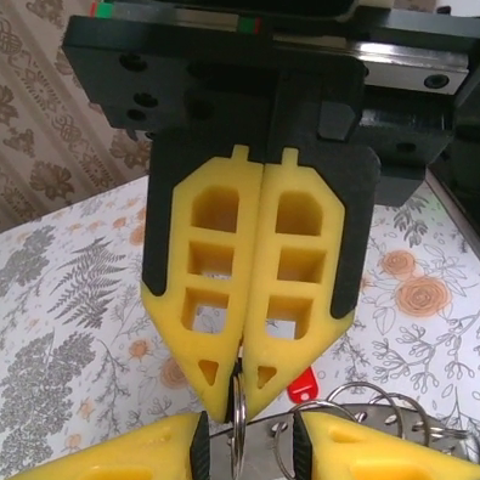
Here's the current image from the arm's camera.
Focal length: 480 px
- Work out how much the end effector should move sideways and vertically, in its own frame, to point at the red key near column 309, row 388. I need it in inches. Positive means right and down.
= +1.8, +6.3
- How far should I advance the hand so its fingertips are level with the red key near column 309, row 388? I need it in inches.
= 7.8
